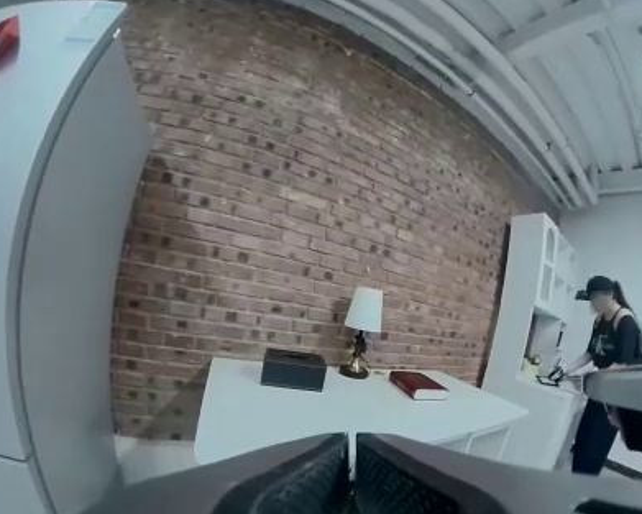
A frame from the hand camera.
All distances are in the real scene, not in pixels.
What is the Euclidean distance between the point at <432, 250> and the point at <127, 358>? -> 148.1 cm.
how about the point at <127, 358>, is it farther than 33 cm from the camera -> Yes.
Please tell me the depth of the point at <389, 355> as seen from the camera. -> 113.8 cm.
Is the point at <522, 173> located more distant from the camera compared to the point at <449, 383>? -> Yes.
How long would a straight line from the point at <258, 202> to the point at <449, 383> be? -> 118.7 cm.
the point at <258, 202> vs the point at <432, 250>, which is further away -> The point at <432, 250>.
